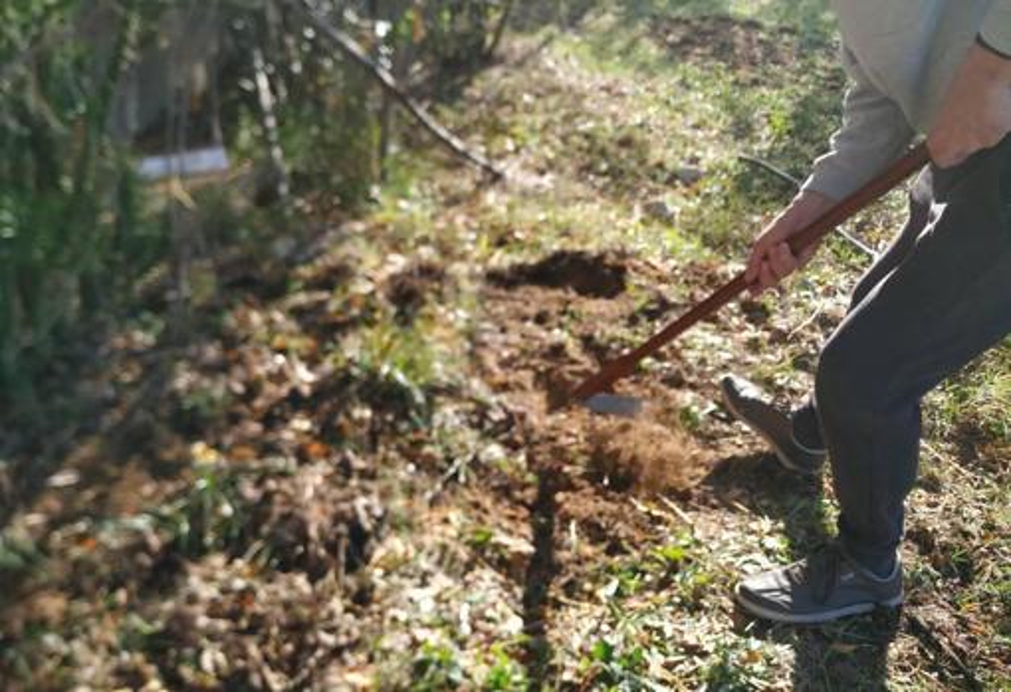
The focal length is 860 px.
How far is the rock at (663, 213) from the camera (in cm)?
413.7
